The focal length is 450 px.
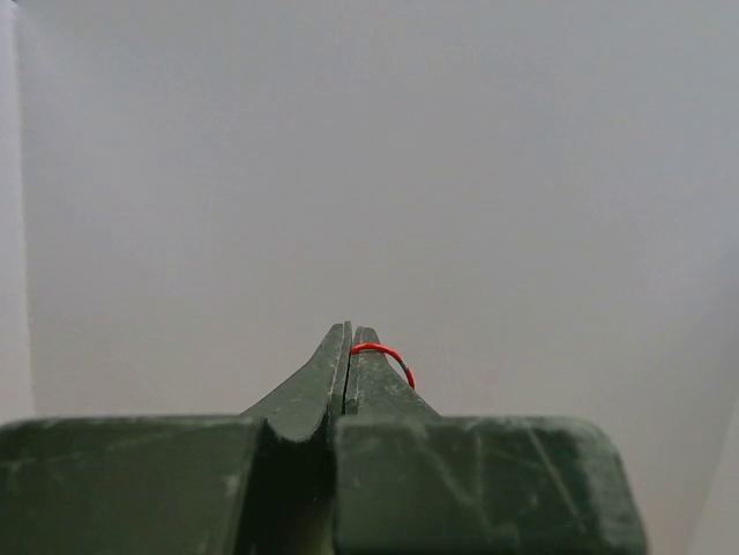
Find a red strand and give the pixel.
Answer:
(371, 346)

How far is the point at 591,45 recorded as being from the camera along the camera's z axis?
20.24 inches

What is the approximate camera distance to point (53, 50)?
507 mm

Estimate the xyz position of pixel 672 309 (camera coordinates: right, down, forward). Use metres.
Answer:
(0.426, 0.036, 0.636)

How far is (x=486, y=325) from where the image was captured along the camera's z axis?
2.094ft

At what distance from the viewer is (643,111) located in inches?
21.20

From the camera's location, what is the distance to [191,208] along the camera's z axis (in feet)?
1.878

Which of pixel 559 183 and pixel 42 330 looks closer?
pixel 559 183

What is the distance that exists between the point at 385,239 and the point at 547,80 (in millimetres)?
271

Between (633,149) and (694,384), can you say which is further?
(694,384)

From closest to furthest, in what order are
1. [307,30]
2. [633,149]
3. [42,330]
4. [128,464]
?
[128,464]
[307,30]
[633,149]
[42,330]

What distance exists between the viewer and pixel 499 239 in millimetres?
597

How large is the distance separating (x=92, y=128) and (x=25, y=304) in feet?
0.838

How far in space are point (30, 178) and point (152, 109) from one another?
17.6 centimetres

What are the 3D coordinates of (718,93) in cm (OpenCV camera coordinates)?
(41.2, -22.7, 53.3)

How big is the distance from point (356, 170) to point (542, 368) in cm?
39.0

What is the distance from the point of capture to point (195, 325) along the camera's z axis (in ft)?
2.036

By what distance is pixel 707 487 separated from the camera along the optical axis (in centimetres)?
75.0
